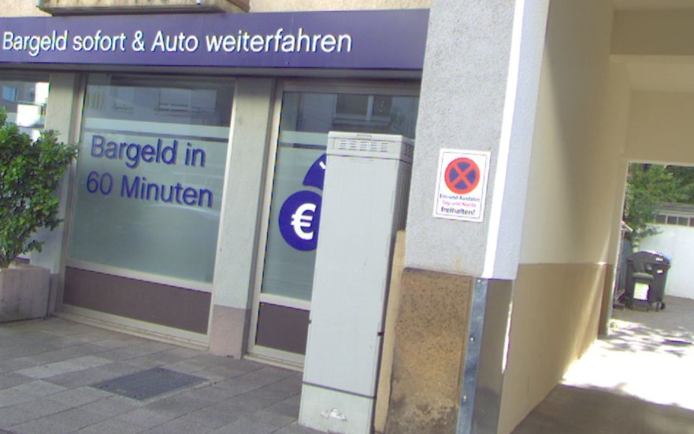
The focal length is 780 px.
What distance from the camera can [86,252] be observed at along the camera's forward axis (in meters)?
7.85

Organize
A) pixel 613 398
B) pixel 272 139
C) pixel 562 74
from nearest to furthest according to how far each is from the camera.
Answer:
pixel 562 74
pixel 272 139
pixel 613 398

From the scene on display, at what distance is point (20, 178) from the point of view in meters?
6.86

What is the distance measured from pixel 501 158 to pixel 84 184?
4837mm

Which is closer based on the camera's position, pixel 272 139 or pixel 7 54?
pixel 272 139

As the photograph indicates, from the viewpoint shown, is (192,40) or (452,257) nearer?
(452,257)

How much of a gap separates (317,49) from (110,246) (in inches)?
122

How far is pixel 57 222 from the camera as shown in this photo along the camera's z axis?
24.2ft

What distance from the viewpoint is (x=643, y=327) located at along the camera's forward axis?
1713cm

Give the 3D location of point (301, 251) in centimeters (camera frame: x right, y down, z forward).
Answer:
(-41, 29, 675)

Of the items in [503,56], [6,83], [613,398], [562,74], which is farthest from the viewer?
[6,83]

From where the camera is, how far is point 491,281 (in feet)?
15.2

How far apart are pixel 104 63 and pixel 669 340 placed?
38.3 feet

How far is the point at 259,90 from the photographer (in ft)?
22.5

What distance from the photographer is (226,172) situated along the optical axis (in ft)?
23.0

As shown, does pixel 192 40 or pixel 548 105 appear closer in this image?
pixel 548 105

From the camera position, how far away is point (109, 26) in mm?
6913

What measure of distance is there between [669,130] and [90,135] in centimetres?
1021

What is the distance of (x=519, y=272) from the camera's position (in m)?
4.98

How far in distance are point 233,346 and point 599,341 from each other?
8.13m

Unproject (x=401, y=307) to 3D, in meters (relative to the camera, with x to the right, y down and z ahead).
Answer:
(0.32, 0.54, 4.82)

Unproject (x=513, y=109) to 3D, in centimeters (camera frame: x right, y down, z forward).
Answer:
(95, -60, 467)

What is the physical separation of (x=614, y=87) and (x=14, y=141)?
753 centimetres
